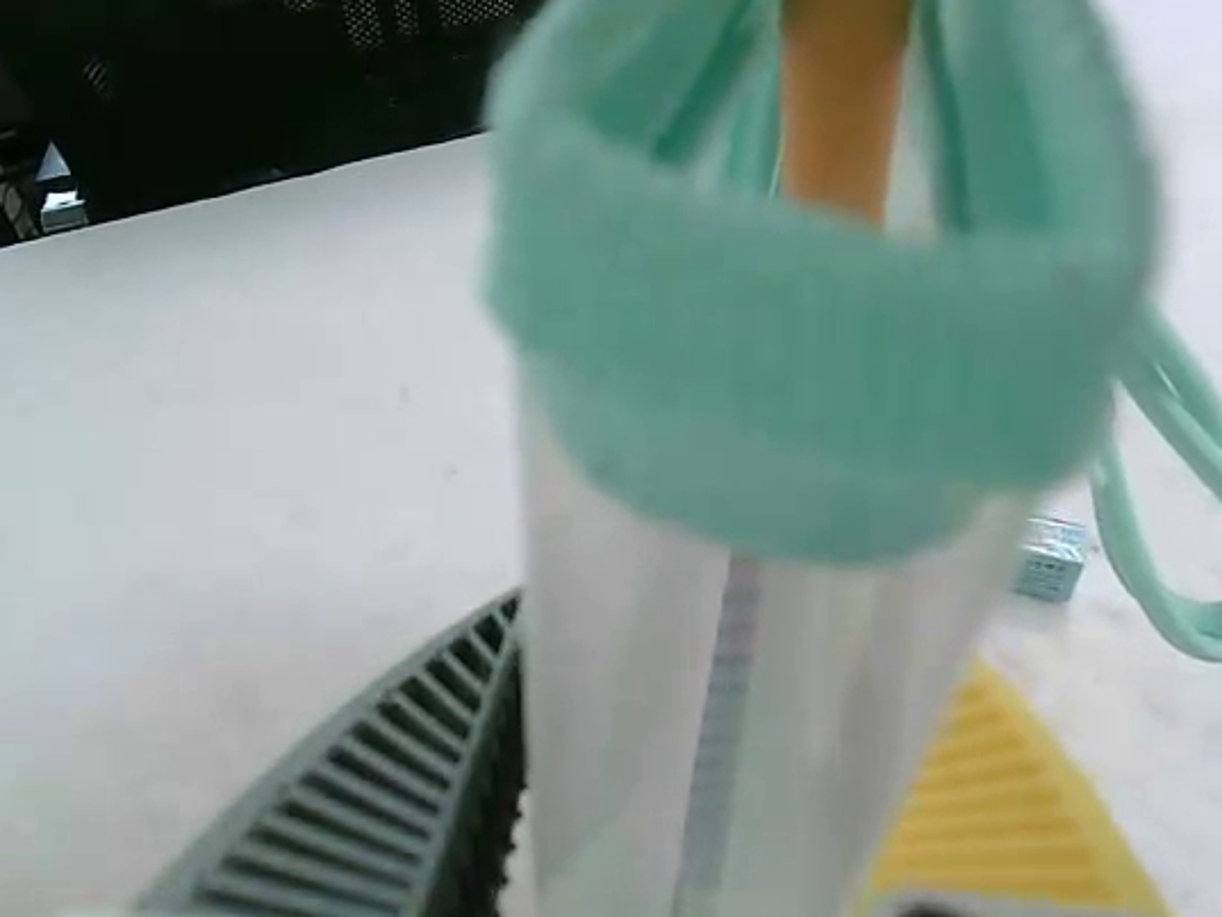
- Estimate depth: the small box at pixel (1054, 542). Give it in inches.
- roughly 10.9 inches
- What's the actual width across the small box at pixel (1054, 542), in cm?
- roughly 1.6 centimeters
